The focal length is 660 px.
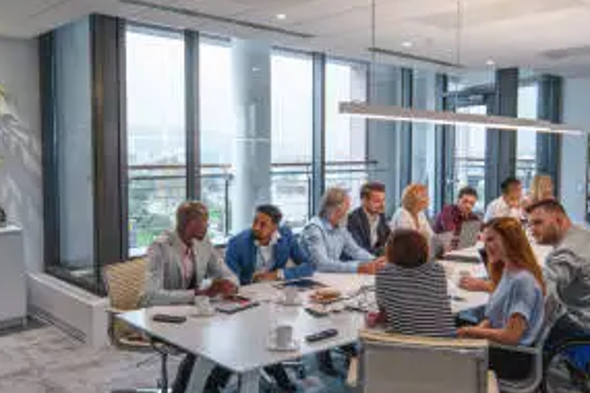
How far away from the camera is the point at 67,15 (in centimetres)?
544

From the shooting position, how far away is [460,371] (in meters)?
2.42

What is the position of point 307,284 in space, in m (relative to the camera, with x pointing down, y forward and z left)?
(0.59, 4.31, -0.08)

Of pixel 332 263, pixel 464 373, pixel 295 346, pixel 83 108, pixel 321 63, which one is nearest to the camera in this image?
pixel 464 373

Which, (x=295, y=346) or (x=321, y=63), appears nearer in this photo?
(x=295, y=346)

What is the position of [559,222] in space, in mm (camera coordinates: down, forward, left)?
(166, 4057, -1589)

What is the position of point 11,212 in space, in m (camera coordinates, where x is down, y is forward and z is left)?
(0.16, 6.34, 2.81)

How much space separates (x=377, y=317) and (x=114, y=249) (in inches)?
123

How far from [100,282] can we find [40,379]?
3.83 feet

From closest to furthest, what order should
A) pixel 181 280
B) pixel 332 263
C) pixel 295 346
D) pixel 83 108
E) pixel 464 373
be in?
1. pixel 464 373
2. pixel 295 346
3. pixel 181 280
4. pixel 332 263
5. pixel 83 108

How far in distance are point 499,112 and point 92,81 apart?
5591 mm

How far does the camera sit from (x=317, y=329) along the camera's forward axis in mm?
3304

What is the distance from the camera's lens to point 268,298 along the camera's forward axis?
390 cm

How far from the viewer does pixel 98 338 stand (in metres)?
5.34

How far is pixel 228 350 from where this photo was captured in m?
2.92

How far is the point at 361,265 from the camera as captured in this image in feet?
15.8

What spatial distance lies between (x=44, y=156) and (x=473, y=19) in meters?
4.21

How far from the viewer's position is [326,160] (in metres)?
7.83

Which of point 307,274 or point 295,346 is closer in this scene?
point 295,346

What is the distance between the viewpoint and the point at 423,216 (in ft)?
19.7

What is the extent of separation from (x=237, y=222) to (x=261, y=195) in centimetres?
42

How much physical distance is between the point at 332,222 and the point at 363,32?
2100 millimetres

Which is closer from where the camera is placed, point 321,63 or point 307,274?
point 307,274
